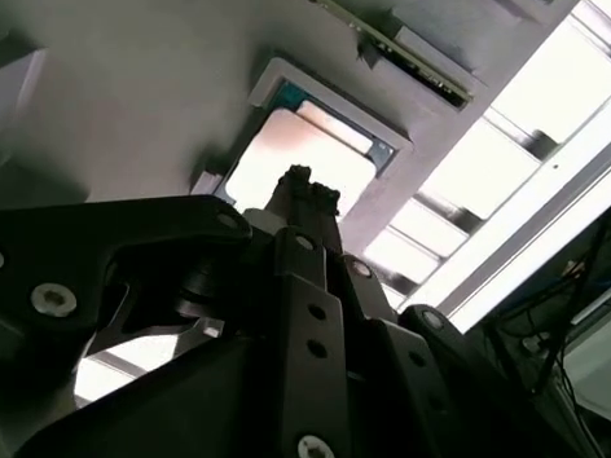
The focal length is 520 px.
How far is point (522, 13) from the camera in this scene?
16.4 centimetres

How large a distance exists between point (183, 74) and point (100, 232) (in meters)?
0.105

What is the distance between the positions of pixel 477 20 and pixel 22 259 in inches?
6.20

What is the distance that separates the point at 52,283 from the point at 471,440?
0.068 m

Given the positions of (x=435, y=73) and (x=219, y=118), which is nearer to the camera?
(x=435, y=73)

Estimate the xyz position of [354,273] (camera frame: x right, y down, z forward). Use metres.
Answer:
(0.011, 0.011, 0.125)

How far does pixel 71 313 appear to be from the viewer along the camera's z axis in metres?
0.071

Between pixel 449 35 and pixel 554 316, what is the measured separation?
119.7cm

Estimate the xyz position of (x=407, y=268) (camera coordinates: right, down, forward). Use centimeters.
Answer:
(4.5, 1.8, 23.3)

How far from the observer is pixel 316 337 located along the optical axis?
86mm

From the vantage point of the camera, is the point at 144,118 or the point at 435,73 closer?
the point at 435,73

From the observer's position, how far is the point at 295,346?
3.19 inches

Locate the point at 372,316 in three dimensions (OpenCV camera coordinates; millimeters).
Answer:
(14, 19, 111)

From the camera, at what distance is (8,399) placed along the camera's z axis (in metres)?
0.065

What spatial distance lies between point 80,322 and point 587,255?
123.4cm

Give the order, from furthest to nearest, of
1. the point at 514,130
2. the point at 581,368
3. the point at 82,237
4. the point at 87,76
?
1. the point at 581,368
2. the point at 514,130
3. the point at 87,76
4. the point at 82,237

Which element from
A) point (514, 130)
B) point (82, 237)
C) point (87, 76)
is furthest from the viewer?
point (514, 130)

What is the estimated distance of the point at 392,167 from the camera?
0.610 feet

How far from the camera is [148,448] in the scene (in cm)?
6.1

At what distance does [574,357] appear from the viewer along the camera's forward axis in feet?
3.994

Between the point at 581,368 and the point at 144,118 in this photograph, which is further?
the point at 581,368

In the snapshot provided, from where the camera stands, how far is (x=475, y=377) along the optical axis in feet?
0.339

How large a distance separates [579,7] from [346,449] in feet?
0.572
